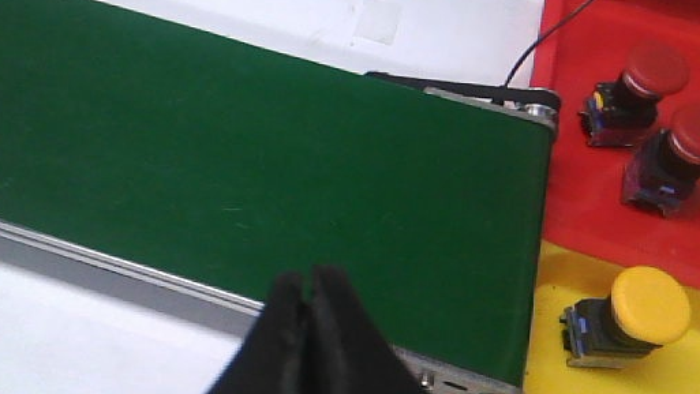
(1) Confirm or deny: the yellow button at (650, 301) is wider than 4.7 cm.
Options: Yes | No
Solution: No
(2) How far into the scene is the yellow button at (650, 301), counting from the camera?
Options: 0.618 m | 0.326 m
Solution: 0.326 m
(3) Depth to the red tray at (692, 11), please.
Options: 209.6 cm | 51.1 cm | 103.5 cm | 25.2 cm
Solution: 51.1 cm
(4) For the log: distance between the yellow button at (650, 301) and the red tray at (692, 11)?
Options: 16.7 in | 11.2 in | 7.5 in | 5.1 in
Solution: 11.2 in
